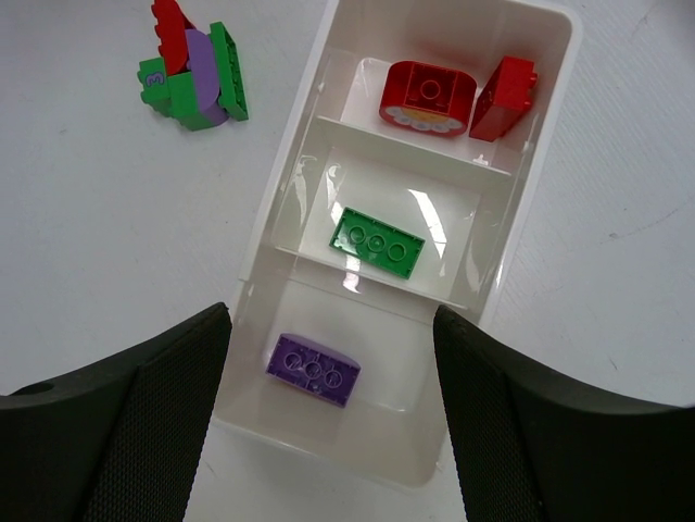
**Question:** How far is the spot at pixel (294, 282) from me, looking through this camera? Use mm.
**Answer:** 334 millimetres.

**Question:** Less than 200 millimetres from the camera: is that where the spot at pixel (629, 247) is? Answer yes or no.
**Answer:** No.

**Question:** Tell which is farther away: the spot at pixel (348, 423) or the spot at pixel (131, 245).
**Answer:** The spot at pixel (131, 245).

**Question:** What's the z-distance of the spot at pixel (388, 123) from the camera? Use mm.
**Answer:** 328 millimetres.

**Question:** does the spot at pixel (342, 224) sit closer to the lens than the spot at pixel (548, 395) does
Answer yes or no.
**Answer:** No.

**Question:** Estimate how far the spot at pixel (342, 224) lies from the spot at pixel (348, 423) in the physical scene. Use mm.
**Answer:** 142 millimetres.

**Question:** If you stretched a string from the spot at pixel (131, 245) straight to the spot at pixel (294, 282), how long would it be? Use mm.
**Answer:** 139 millimetres.

